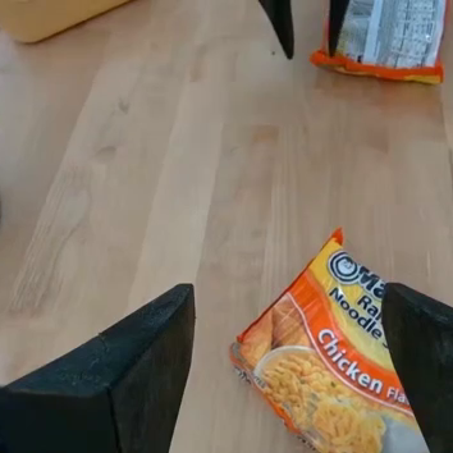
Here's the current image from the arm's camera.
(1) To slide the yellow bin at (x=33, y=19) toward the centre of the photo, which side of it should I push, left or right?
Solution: left
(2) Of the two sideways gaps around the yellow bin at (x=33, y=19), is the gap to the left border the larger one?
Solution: no
